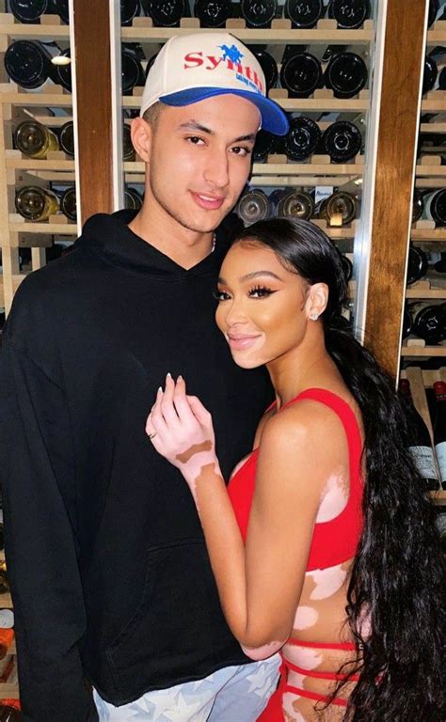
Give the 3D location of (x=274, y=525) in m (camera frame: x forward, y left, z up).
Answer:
(0.81, -0.07, -0.24)

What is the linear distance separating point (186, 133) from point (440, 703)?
1.07 meters

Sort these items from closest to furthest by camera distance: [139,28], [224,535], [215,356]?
[224,535] < [215,356] < [139,28]

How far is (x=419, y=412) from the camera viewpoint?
1.90 metres

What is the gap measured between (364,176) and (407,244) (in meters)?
0.22

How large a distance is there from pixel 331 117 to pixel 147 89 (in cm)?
91

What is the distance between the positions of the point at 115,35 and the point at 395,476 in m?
1.16

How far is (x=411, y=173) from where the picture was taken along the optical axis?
1.40 metres

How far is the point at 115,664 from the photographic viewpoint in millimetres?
964

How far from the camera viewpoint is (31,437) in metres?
0.88

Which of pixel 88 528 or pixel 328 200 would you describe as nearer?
pixel 88 528

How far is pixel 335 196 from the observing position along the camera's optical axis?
5.32 feet

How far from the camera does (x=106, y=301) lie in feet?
3.11

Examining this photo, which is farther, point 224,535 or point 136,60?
point 136,60

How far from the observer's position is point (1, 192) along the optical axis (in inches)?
60.8

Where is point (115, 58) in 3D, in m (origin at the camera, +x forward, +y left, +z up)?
(1.32, 0.25, 0.70)

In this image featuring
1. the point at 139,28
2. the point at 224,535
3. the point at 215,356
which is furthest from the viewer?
the point at 139,28

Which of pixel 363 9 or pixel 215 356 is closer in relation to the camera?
pixel 215 356

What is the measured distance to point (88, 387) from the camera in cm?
93

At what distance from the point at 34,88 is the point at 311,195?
83 centimetres

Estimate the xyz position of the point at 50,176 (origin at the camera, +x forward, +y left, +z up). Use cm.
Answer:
(171, 52, 56)

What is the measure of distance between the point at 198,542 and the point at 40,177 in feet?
4.00

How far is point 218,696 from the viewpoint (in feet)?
3.78
